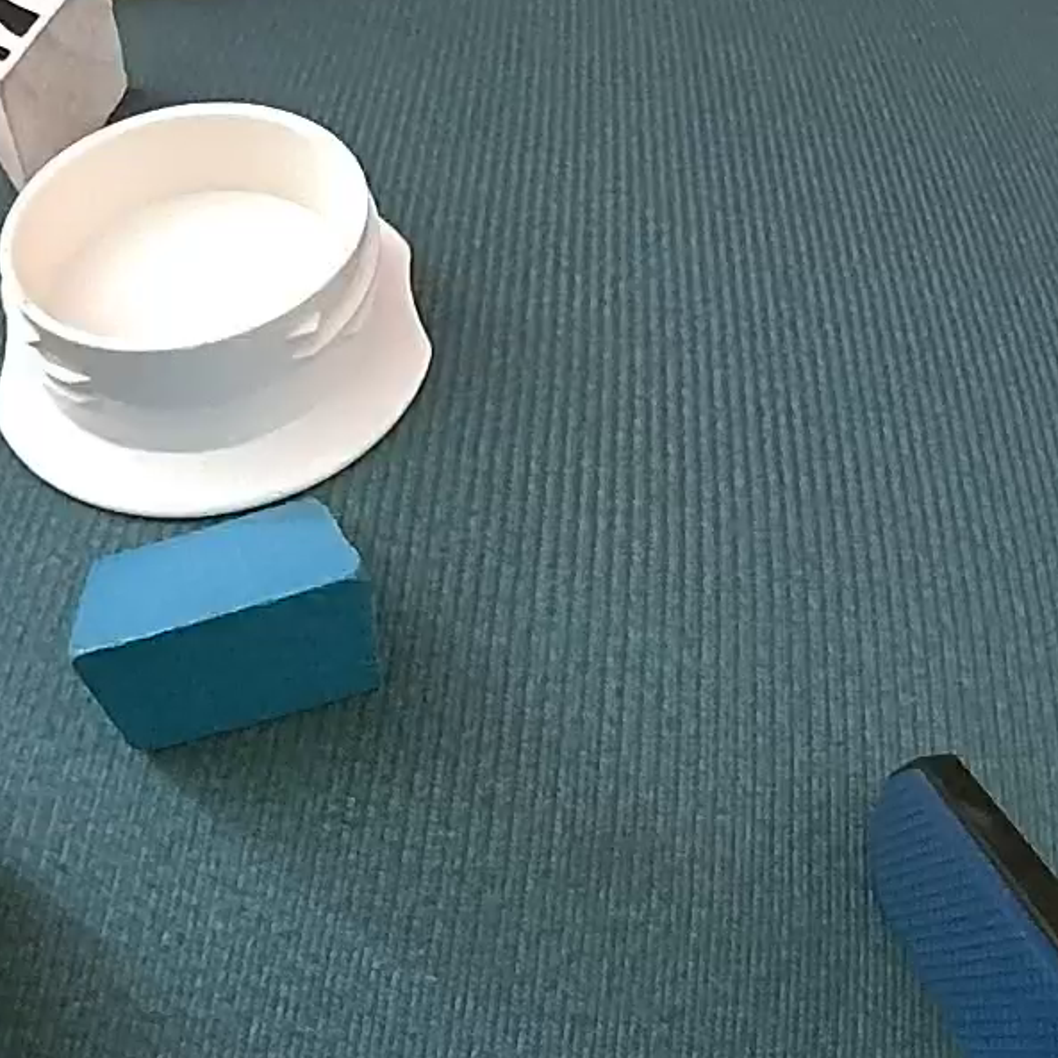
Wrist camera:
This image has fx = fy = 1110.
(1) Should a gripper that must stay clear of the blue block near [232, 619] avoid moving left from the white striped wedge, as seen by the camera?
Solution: no
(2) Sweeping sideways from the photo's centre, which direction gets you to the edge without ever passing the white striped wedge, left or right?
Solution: right
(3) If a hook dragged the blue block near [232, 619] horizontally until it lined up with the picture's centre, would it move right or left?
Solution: right
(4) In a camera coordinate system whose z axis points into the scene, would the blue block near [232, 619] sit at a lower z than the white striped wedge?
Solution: yes
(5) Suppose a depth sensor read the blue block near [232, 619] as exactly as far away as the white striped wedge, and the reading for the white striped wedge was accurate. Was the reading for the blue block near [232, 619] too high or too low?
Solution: too high
